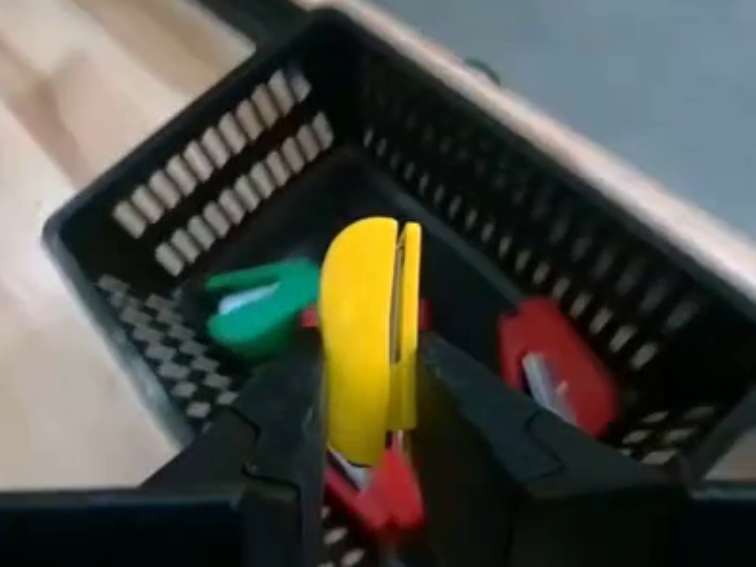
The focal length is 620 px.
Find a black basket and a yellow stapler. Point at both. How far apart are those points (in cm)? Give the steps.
Black basket: pixel (329, 140), depth ≈ 21.9 cm
Yellow stapler: pixel (371, 264), depth ≈ 10.2 cm
Offset across the image ≈ 4.1 cm
Depth offset = 21.9 - 10.2 = 11.7 cm
Distance = sqrt(offset across the image^2 + depth offset^2) = sqrt(4.1^2 + 11.7^2) = 12.4 cm
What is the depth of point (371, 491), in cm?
15.6
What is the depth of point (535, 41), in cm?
126.1
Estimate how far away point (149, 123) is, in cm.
26.1
